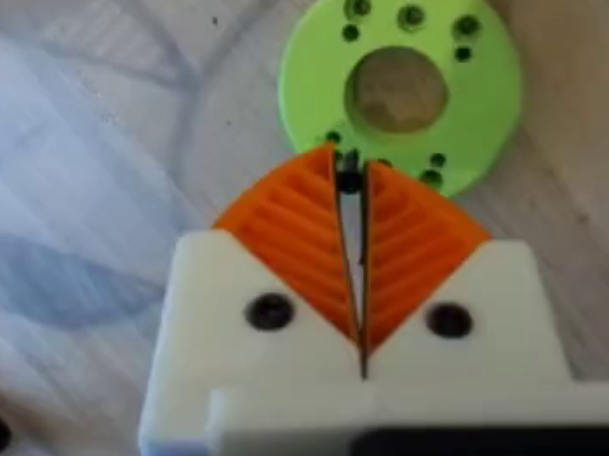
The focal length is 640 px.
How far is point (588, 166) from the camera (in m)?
0.244
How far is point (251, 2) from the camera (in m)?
0.247
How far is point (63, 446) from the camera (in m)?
0.344
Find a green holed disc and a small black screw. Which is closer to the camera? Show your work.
Green holed disc: at (406, 9), depth ≈ 22.1 cm
Small black screw: at (270, 310), depth ≈ 13.9 cm
Depths: 13.9 < 22.1
Closer to the camera: small black screw
